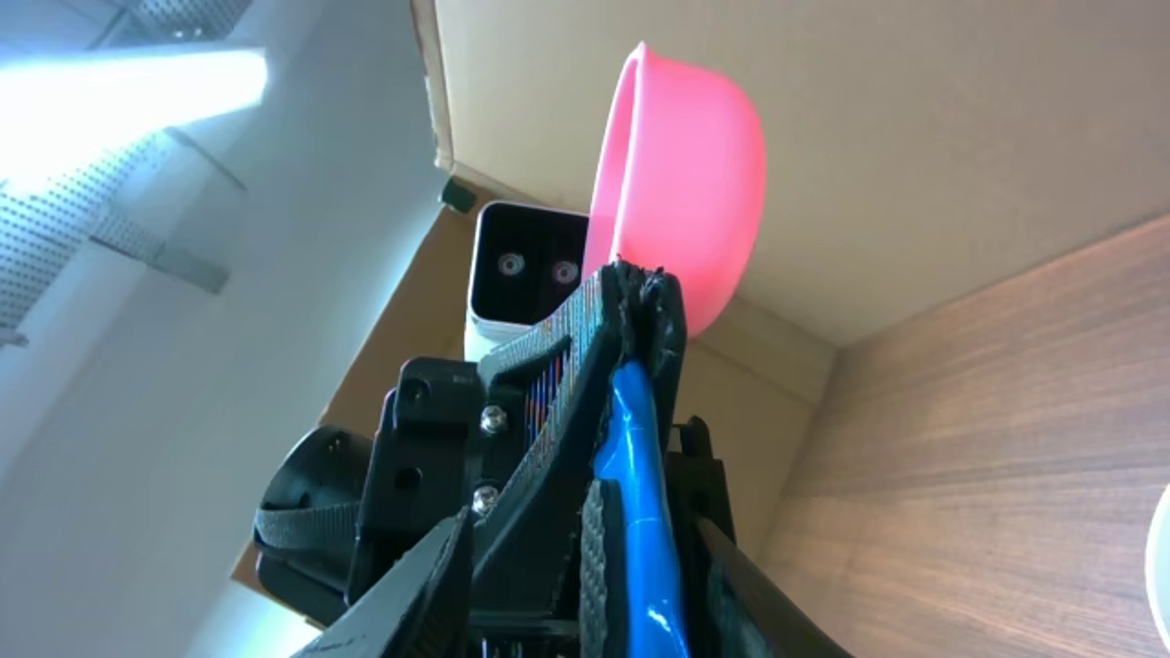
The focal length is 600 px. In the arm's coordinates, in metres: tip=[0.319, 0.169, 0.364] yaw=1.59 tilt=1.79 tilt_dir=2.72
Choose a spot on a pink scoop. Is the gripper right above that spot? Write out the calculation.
Pink scoop: pixel (680, 183)
Going straight down, the gripper lands at: (580, 547)
Error right in the image ≈ 0.068 m
Error up in the image ≈ 0.024 m
Image right, in the arm's axes = (cos(yaw), sin(yaw)) = (cos(1.59), sin(1.59)) = (-0.019, 1.000)
Image up, in the arm's axes = (-sin(yaw), cos(yaw)) = (-1.000, -0.019)
Move = error right * image right + error up * image up = 0.068 * (-0.019, 1.000) + 0.024 * (-1.000, -0.019) = (-0.025, 0.068) m
New position = tip + move = (0.319, 0.169) + (-0.025, 0.068) = (0.294, 0.237) m
Distance to move = sqrt((-0.025)^2 + 0.068^2) = 0.072 m
Lined up (within 0.02 m)? 0.072 >= 0.02, so no
